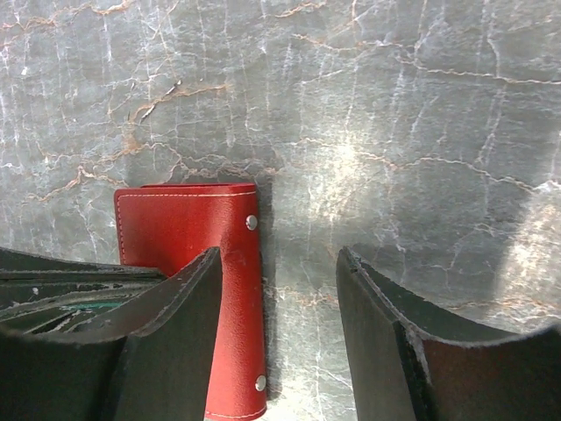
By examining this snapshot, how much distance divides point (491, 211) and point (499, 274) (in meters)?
0.02

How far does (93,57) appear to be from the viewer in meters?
0.21

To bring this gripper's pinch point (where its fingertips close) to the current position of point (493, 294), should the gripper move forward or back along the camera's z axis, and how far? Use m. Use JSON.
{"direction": "back", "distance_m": 0.021}

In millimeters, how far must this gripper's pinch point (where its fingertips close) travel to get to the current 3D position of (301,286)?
23

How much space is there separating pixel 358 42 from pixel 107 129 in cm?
14.4

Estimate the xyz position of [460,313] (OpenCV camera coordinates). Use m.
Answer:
(0.065, 0.037, 0.134)

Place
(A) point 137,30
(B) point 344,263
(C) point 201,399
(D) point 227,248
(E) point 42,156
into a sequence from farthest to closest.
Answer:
(E) point 42,156
(A) point 137,30
(D) point 227,248
(B) point 344,263
(C) point 201,399

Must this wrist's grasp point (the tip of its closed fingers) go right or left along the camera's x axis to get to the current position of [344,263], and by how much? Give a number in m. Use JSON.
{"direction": "right", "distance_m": 0.023}

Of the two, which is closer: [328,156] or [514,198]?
[514,198]

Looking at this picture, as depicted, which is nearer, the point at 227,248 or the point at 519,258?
the point at 519,258

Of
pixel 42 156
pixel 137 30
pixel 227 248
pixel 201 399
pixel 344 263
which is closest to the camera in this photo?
pixel 201 399

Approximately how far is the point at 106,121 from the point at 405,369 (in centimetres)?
20.1

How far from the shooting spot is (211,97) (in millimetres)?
175

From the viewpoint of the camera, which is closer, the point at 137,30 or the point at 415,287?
the point at 415,287

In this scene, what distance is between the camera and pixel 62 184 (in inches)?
9.24

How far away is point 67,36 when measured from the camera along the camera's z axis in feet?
0.72

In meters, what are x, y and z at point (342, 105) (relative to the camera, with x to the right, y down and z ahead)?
(0.024, -0.041, 0.147)

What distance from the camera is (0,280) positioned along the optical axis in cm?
13.3

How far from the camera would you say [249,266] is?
0.534 ft

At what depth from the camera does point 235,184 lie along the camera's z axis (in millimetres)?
164

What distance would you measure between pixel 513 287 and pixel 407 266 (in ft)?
0.11

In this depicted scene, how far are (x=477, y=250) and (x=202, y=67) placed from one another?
13.9 cm

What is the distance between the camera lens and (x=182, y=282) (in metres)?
0.10

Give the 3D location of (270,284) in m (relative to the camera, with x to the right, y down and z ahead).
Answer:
(-0.004, 0.033, 0.171)

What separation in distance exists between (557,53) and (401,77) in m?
0.05

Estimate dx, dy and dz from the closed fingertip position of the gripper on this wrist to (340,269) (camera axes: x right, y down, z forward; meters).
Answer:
(0.023, 0.005, -0.008)

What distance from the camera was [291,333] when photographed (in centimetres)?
16.9
